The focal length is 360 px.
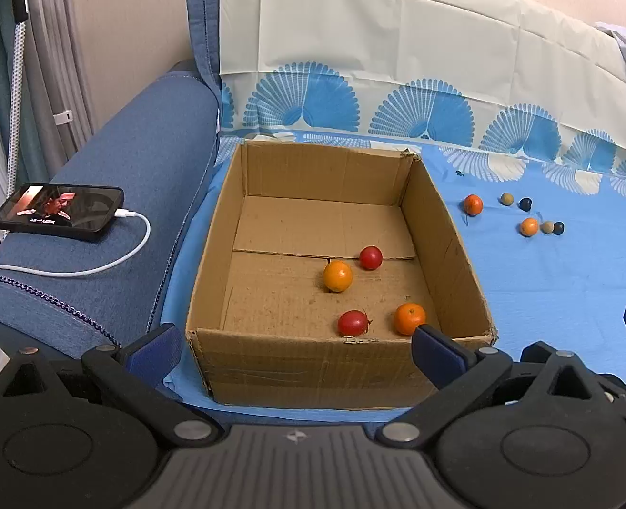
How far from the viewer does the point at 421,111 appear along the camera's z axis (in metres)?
0.763

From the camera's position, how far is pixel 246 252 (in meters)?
0.487

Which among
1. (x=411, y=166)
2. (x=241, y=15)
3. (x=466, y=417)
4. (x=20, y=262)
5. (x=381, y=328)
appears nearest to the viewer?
(x=466, y=417)

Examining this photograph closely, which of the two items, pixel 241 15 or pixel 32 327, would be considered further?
pixel 241 15

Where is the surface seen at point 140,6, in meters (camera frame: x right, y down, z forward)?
(-0.469, -0.679, 0.712)

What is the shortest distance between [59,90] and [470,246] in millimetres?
972

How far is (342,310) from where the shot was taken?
432 mm

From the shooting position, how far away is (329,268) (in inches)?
17.49

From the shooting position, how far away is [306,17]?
63.6 centimetres

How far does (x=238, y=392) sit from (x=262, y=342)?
0.093m

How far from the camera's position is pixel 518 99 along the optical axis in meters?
0.738

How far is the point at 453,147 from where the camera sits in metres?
0.797

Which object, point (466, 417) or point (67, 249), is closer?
point (466, 417)

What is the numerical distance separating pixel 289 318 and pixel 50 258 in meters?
0.276

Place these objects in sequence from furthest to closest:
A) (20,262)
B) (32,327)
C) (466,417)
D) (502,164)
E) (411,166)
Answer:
(502,164), (411,166), (20,262), (32,327), (466,417)

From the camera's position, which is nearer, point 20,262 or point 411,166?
point 20,262

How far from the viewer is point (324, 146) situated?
0.522m

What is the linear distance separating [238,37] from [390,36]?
0.336 metres

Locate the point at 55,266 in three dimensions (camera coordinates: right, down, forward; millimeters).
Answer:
(-245, 14, 272)

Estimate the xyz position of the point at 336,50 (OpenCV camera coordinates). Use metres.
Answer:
(0.055, -0.443, 0.680)

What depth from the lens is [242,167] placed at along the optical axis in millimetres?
539

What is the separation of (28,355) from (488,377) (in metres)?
0.127

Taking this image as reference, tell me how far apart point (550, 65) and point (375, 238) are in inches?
28.64
